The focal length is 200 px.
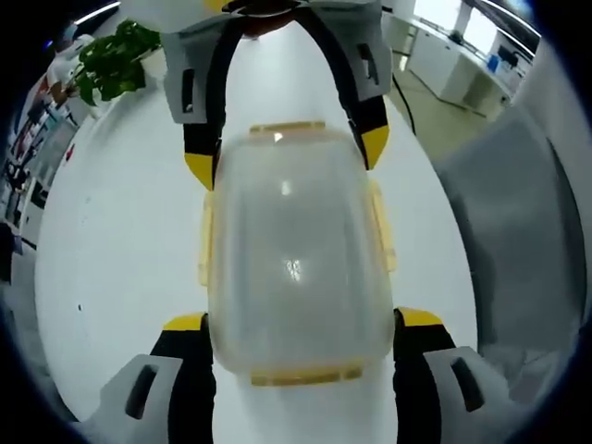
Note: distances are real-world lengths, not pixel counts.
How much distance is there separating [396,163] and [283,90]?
0.219 m

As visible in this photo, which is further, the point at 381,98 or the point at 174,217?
the point at 174,217

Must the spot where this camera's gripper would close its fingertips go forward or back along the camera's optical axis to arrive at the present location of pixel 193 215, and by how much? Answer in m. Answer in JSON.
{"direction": "forward", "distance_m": 0.070}

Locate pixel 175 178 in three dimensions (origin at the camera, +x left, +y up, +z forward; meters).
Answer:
(0.163, 0.057, 0.213)

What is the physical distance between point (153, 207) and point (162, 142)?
0.404 ft

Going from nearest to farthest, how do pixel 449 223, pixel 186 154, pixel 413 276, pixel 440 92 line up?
1. pixel 186 154
2. pixel 413 276
3. pixel 449 223
4. pixel 440 92

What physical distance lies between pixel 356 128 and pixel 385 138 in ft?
0.076

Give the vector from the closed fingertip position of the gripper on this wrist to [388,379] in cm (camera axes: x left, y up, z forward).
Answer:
(-9.0, -10.5, 0.8)

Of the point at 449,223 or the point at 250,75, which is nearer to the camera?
the point at 449,223

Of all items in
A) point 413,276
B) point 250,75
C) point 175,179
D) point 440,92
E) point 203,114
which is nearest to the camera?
point 203,114

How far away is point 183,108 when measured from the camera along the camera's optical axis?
0.085 metres

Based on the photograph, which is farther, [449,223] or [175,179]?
[175,179]

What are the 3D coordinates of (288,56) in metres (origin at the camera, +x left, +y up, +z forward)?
(0.030, 0.391, 0.339)

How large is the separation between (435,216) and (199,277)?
267 millimetres

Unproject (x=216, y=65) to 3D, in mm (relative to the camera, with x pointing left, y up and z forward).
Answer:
(43, 82, 70)

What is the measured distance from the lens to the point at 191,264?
0.175m

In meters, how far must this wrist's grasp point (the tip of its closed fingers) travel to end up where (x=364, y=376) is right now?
0.115

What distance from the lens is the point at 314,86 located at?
281mm

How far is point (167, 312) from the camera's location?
0.155 metres

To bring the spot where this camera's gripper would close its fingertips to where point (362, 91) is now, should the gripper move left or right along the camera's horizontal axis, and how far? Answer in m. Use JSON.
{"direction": "right", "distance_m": 0.038}

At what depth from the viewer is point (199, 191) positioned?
205mm

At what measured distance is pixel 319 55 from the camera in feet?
1.124

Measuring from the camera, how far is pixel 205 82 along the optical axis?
7.4 cm

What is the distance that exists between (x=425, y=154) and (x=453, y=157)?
45 mm

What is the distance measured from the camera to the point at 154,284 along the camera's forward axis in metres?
0.165

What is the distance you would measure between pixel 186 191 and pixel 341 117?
0.232 meters

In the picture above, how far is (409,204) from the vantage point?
0.199 metres
